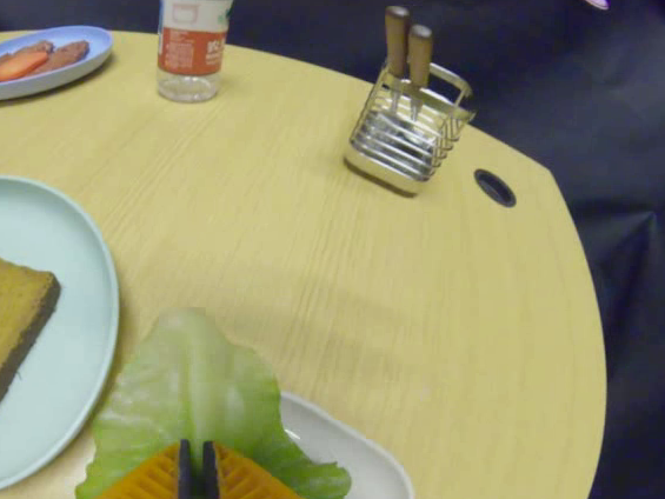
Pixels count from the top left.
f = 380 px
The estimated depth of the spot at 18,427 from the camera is 0.106 m.
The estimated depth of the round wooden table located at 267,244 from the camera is 0.237 m.
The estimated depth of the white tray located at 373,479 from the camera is 0.153 m.
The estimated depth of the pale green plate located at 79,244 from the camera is 0.168 m.
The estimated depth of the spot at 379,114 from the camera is 0.308 m.
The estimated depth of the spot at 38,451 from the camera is 0.102 m.
